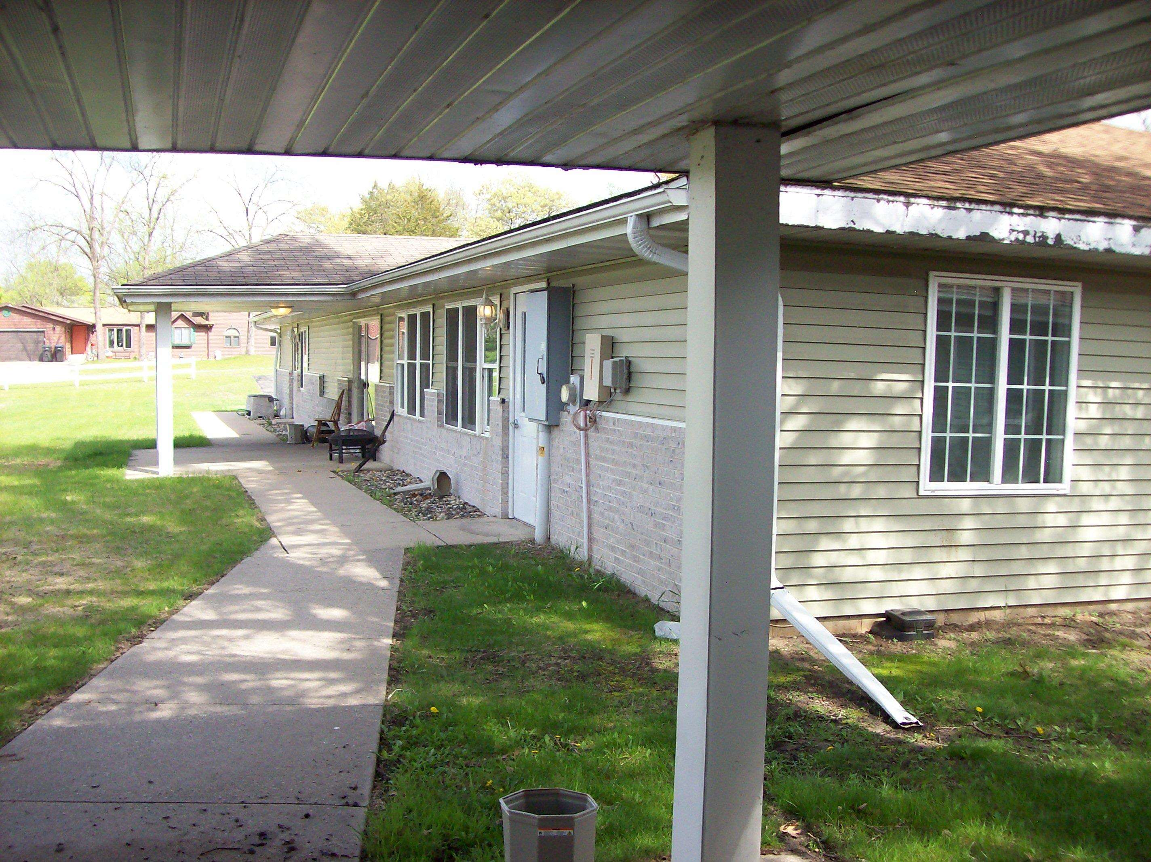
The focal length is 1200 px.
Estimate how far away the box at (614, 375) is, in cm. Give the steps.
Edges: (616, 357), (616, 392)
Real span ≈ 24.7 cm
Apparent span = 392 - 357 = 35 px
Distance from the camera = focal length · real span / apparent span = 1200 · 24.7 / 35 = 846.9 cm
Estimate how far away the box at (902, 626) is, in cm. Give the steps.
Edges: (873, 625), (934, 625)
Real span ≈ 36.6 cm
Apparent span = 934 - 873 = 61 px
Distance from the camera = focal length · real span / apparent span = 1200 · 36.6 / 61 = 720.0 cm
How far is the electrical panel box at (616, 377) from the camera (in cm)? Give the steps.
Edges: (616, 357), (616, 392)
Real span ≈ 24.8 cm
Apparent span = 392 - 357 = 35 px
Distance from the camera = focal length · real span / apparent span = 1200 · 24.8 / 35 = 850.3 cm
